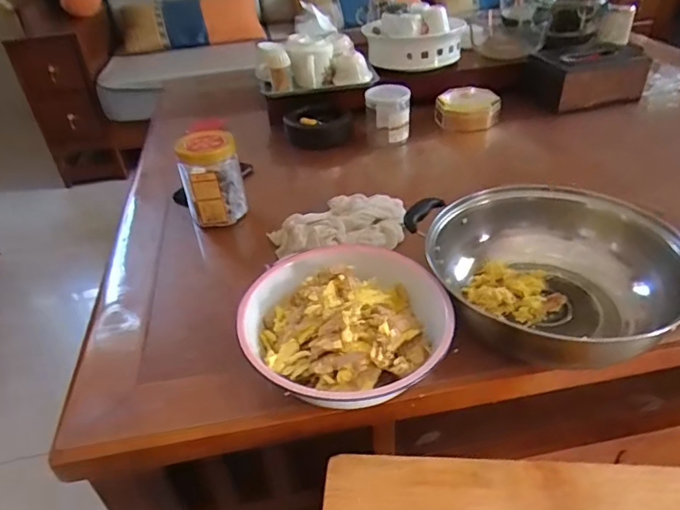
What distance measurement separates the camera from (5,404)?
123.3 cm

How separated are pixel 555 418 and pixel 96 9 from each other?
6.257 feet

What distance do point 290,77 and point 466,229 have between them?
27.19 inches

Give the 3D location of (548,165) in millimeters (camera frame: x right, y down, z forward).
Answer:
(448, -193, 1095)

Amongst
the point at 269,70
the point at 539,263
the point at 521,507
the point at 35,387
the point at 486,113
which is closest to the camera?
the point at 521,507

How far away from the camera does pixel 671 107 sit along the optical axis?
1.105 m

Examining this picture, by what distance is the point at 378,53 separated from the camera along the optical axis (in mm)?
1170

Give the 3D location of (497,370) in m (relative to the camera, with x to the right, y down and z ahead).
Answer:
(0.164, 0.121, 0.530)

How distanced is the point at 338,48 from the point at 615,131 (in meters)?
0.631

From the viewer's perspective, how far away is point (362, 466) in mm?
469

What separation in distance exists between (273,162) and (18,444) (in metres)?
0.878

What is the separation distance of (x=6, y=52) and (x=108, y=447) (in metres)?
1.820

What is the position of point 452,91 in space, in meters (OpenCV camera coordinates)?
(0.256, -0.373, 1.152)

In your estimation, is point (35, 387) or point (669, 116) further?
point (35, 387)

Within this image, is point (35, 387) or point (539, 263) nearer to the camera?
point (539, 263)

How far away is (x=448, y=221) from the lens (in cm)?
63.6

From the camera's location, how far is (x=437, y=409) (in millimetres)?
530

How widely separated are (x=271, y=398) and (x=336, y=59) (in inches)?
32.94

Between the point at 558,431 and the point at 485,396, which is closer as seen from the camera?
the point at 485,396

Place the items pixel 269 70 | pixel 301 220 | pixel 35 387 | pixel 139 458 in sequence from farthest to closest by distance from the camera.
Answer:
1. pixel 35 387
2. pixel 269 70
3. pixel 301 220
4. pixel 139 458

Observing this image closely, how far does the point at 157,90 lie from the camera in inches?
73.26

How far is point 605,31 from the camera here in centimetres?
121.0

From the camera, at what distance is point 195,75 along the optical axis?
1665 mm
